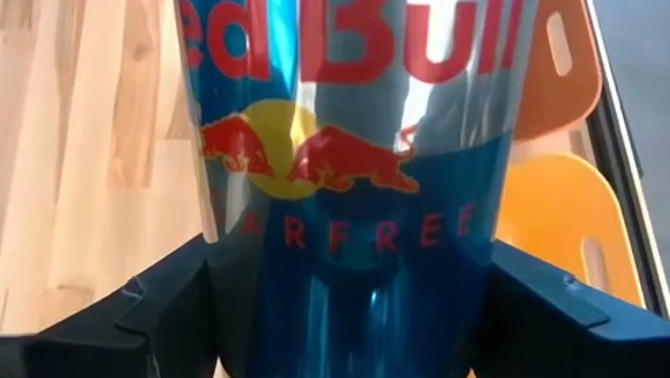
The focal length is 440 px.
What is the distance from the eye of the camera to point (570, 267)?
0.363m

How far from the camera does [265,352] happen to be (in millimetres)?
76

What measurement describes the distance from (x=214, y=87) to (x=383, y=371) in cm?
5.4

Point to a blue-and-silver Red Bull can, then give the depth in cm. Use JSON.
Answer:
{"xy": [349, 145], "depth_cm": 6.2}

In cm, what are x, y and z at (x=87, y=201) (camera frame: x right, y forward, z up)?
(-23.5, 39.9, -1.2)

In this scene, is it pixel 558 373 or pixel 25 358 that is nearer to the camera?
pixel 25 358

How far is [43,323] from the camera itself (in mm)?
368

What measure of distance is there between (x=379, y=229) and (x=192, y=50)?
39 millimetres

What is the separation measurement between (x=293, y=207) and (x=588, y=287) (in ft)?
0.165

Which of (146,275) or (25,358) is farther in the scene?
(146,275)

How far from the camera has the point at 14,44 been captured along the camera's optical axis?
43.2 cm

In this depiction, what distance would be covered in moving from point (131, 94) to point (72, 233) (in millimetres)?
149

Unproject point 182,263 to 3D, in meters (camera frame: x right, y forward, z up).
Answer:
(-0.028, 0.078, -0.013)

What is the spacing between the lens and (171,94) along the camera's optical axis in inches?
17.17

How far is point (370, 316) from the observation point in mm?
71

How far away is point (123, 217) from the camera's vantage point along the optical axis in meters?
0.399

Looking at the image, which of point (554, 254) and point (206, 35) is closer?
point (206, 35)

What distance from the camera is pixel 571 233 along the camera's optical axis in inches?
14.19
